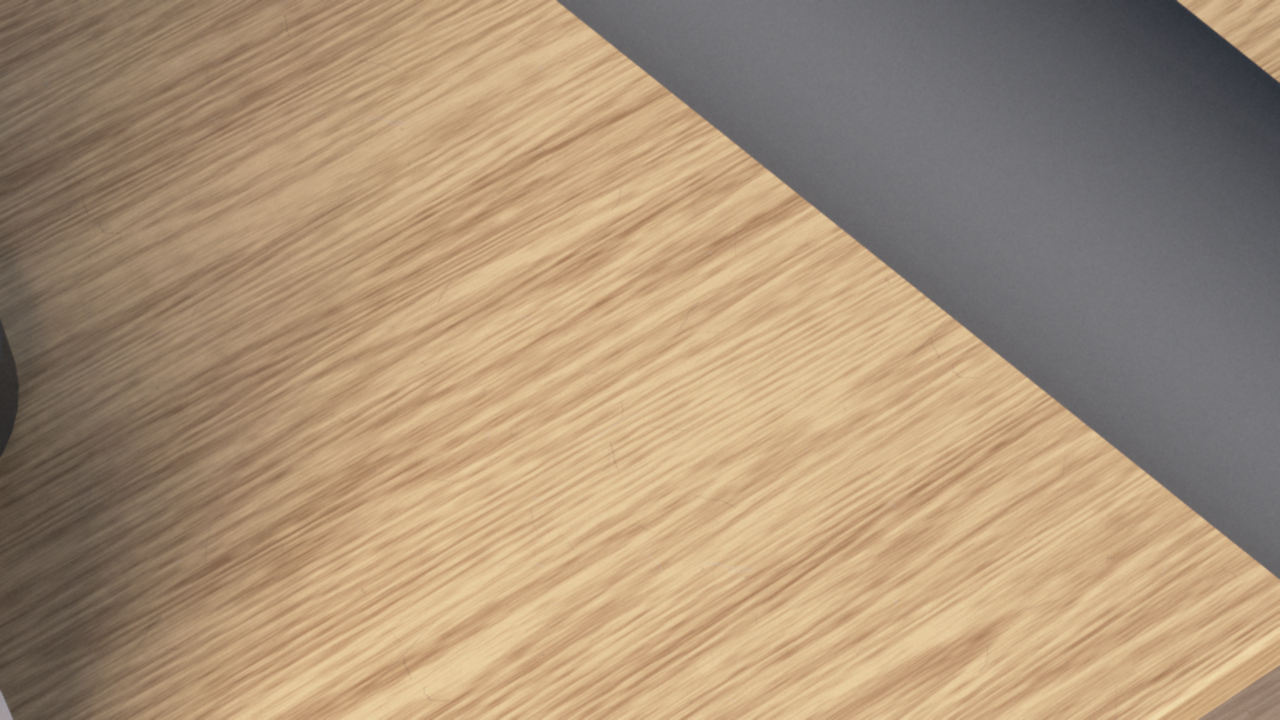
depth to pixel <1011, 287> ... 395 mm
pixel <907, 540> camera depth ... 856 mm
distance from camera to pixel <1030, 169> ... 387 mm
sensor-to-pixel <968, 334> distance ... 889 mm
pixel <10, 362> range from camera ... 861 mm
pixel <248, 358> camera range ... 883 mm
pixel <1190, 5> camera distance ... 947 mm
